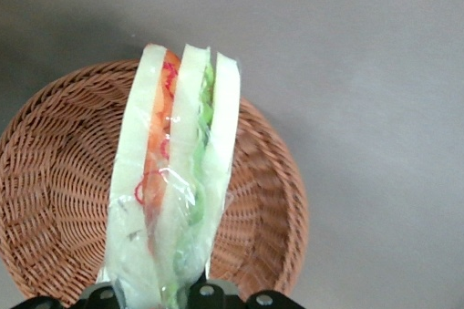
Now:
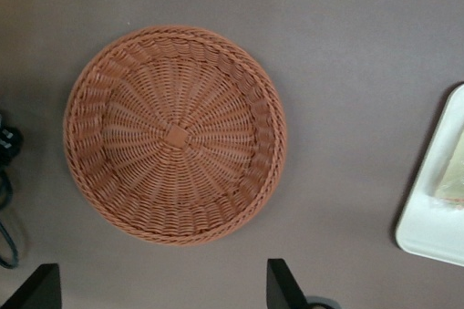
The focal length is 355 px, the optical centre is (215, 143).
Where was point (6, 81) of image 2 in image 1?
out of view
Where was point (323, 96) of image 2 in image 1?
[362, 219]
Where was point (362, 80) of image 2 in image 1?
[421, 218]
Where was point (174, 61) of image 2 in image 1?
hidden
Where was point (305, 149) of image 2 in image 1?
[314, 275]
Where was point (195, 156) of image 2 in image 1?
hidden
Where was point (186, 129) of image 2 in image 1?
hidden
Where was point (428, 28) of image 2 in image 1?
out of view
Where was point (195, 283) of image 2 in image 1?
out of view
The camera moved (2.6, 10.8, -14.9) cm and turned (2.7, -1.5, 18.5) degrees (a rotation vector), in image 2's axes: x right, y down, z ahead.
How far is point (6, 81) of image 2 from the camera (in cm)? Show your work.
Same point in image 1: out of view, so can't triangulate
Estimated depth ~ 50.8 cm
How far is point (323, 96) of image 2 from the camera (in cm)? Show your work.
Same point in image 1: (362, 219)
Lens distortion: small
With the camera's turn undone = (362, 219) rotated by (-2.7, 1.5, -18.5) degrees = (394, 184)
Disparity in y = 184 - 96 = 88 px
Pixels from centre = 184 - 143 = 41 px
Depth = (focal length * move down - pixels from centre * move ahead) / disparity = (355 * 10.8 - 41 * (-14.9)) / 88 = (3834 - (-610.9)) / 88 = 4444.9 / 88 = 50.5 cm
